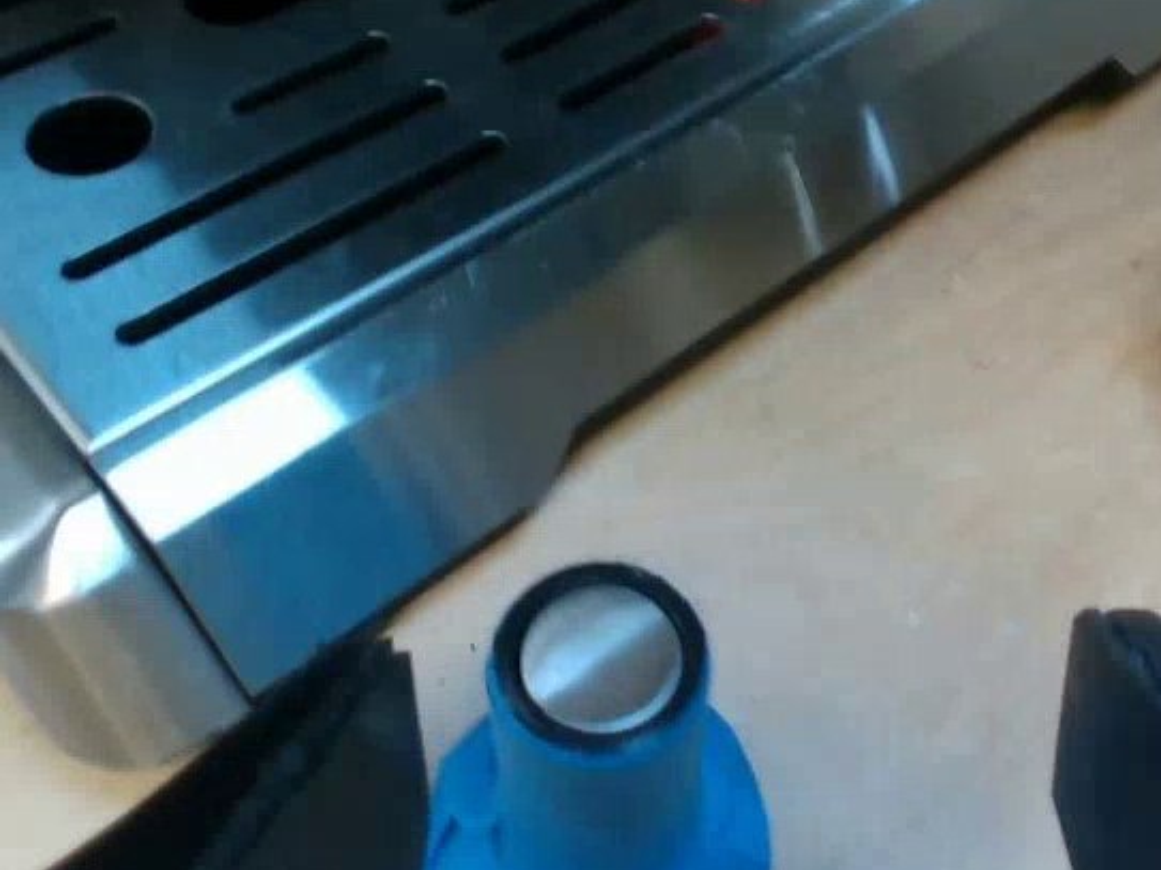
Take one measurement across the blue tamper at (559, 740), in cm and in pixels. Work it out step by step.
Actual span ≈ 4.1 cm
Edge pixels: (462, 740), (736, 740)
Apparent span = 736 - 462 = 274 px
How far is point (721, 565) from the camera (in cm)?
23.1
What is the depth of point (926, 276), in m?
0.277
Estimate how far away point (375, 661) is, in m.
0.109
